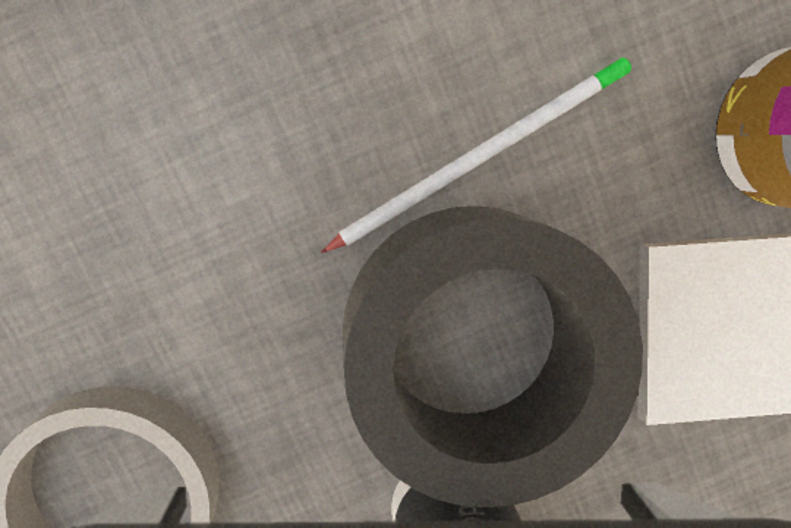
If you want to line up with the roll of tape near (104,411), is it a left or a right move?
left

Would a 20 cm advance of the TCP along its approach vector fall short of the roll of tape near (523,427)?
no

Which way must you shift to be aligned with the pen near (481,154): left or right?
right

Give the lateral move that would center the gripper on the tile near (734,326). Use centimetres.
right by 15.5 cm

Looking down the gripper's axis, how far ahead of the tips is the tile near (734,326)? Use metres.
~0.156 m

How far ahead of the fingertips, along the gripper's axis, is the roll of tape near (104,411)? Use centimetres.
~13.1 cm

